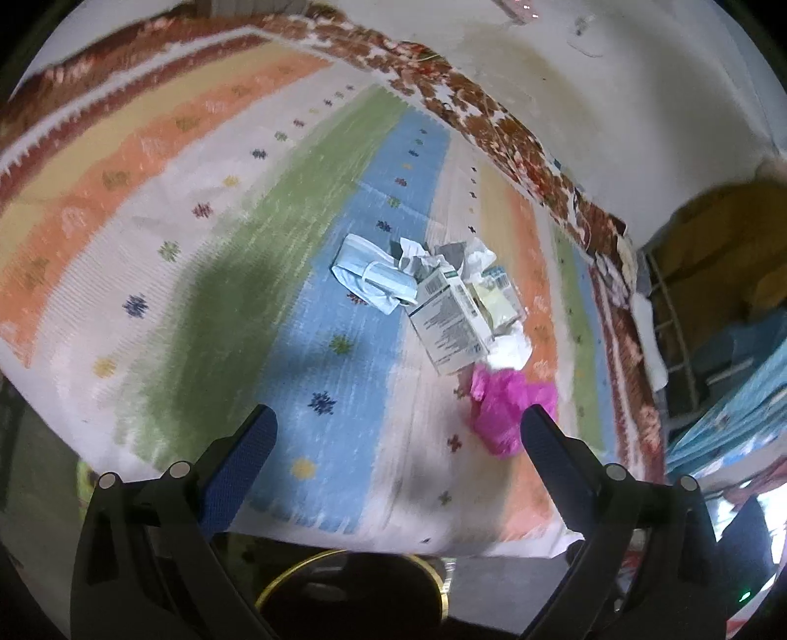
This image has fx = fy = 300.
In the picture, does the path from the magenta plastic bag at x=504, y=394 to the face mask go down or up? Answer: Up
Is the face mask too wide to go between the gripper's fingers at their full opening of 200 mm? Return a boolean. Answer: False
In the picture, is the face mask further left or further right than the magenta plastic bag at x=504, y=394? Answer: Left
